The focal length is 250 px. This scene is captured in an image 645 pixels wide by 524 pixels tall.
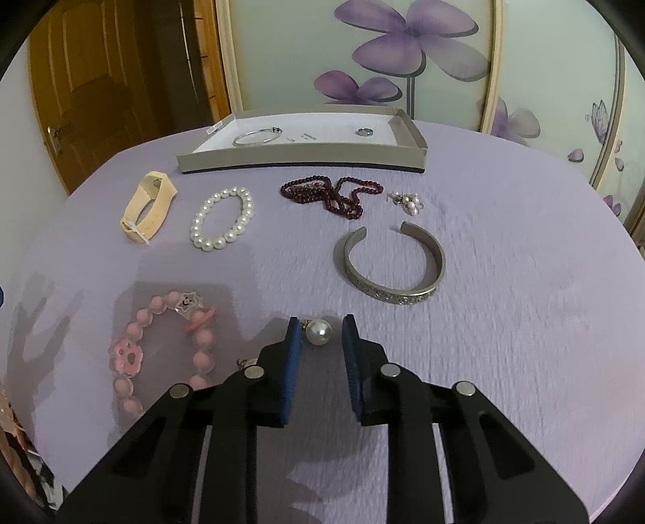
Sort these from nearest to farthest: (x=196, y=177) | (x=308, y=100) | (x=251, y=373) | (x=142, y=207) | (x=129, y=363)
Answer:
(x=251, y=373), (x=129, y=363), (x=142, y=207), (x=196, y=177), (x=308, y=100)

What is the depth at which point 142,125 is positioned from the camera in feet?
3.768

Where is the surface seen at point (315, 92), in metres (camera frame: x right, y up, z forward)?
(-0.019, 0.515, 0.632)

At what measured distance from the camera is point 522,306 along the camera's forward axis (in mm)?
127

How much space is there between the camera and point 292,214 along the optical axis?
0.646 ft

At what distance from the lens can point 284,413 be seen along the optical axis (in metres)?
0.064

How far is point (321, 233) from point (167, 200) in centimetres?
15.8

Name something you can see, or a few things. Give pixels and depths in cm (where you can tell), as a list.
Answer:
- small silver ring (365, 131)
- large round white pearl earring (318, 331): 11.9 cm
- lilac cloth-covered table (504, 323): 12.2 cm
- thin silver bangle (256, 136)

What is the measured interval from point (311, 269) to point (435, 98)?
0.755m

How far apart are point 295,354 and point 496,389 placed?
0.358 feet

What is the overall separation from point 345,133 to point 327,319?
0.284 meters

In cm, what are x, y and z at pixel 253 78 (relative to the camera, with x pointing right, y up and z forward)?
(-21.5, 57.0, 60.1)

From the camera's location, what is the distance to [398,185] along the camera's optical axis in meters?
0.221

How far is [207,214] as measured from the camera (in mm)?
205

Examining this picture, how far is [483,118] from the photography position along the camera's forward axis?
0.587 metres

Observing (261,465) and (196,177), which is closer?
(261,465)

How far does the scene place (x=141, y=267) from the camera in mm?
167

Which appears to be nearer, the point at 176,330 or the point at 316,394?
the point at 316,394
